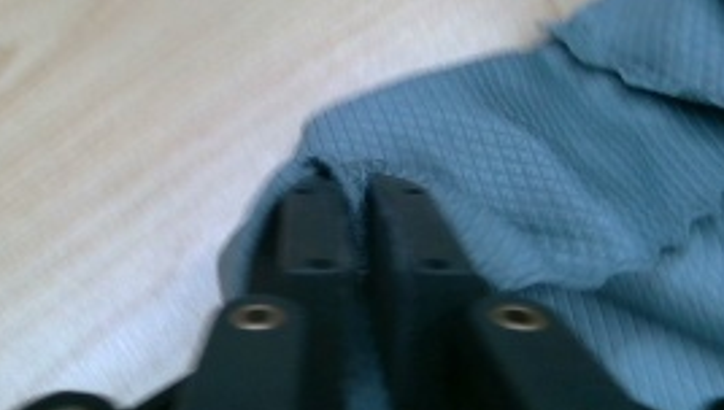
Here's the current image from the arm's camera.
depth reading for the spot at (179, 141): 153 mm
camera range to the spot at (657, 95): 146 mm
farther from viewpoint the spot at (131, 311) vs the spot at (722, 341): the spot at (131, 311)
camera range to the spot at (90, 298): 133 mm
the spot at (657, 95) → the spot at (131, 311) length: 134 mm
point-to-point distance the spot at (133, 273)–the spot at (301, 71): 72 mm
